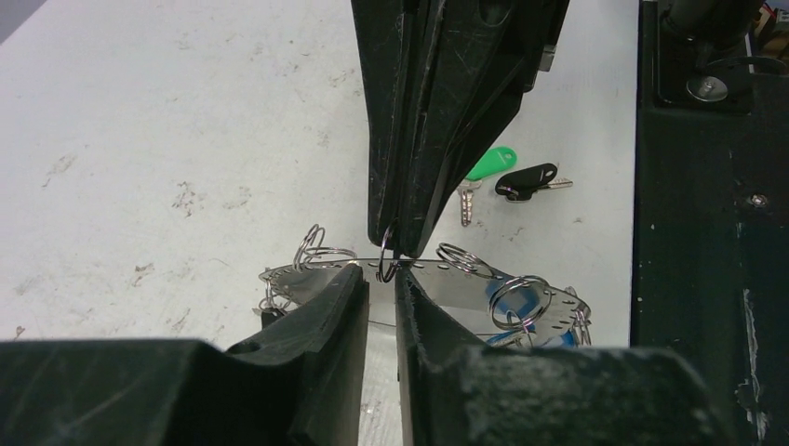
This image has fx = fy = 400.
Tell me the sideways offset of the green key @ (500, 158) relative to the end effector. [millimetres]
right by 90 millimetres

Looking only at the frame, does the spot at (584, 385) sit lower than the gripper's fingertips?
yes

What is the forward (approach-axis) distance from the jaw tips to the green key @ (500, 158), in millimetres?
167 millimetres

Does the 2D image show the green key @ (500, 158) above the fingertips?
yes

